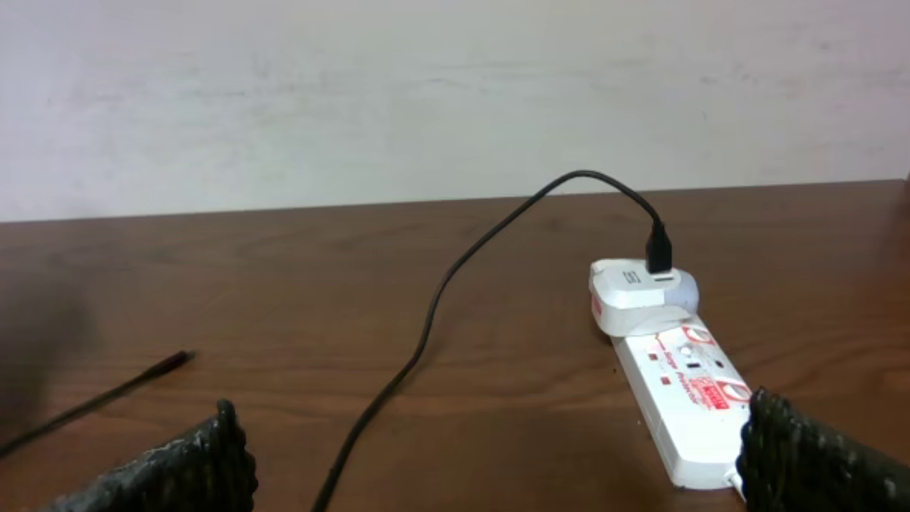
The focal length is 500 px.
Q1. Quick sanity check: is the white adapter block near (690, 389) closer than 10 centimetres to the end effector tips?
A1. No

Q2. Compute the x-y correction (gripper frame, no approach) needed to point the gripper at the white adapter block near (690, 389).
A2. 12.1 centimetres right; 11.4 centimetres down

